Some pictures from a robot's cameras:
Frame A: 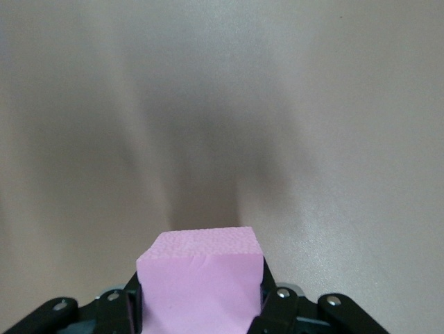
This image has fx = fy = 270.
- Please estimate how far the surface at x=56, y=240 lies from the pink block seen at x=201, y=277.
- about 22.5 cm
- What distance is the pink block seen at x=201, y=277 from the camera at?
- about 11.9 cm
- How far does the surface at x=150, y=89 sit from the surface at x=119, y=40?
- about 6.0 cm
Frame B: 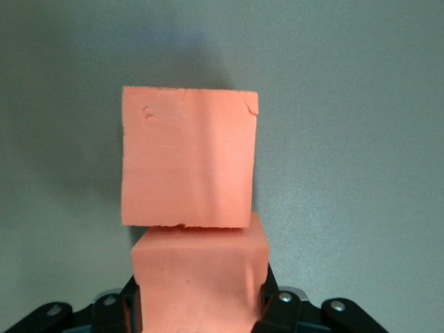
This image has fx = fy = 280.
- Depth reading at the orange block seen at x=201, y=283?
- about 12.0 cm
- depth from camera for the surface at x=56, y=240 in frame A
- about 27.4 cm
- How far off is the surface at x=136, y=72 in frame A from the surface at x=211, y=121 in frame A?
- about 9.0 cm
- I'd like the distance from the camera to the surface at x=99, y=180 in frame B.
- about 18.4 cm
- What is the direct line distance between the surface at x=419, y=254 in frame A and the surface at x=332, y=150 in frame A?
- about 11.1 cm
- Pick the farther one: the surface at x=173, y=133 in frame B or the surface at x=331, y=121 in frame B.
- the surface at x=331, y=121 in frame B
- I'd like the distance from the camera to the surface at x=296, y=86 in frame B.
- about 17.9 cm
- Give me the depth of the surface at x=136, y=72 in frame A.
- about 26.1 cm
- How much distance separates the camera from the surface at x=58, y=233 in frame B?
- about 18.8 cm
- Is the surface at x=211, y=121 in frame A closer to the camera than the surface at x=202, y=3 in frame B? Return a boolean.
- false
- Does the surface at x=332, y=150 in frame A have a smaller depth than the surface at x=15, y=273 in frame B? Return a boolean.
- false
